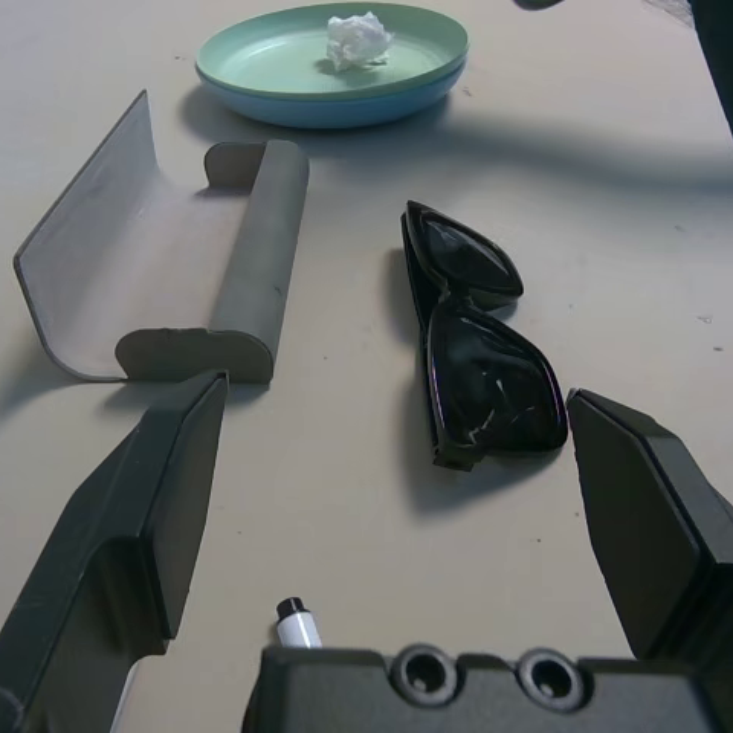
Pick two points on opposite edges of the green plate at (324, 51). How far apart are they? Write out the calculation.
Actual size ≈ 19.0 cm
Edges: (199, 51), (464, 51)
Size in the image = 464 − 199 = 265 px
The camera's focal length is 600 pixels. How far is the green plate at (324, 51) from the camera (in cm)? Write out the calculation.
Distance = focal length × actual size / size in the image = 600 × 19.0 / 265 = 43.0 cm
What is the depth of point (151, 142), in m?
0.32
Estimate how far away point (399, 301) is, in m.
0.27
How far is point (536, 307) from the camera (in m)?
0.27
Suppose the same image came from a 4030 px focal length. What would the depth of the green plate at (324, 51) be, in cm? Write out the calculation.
Distance = focal length × actual size / size in the image = 4030 × 19.0 / 265 = 288.9 cm
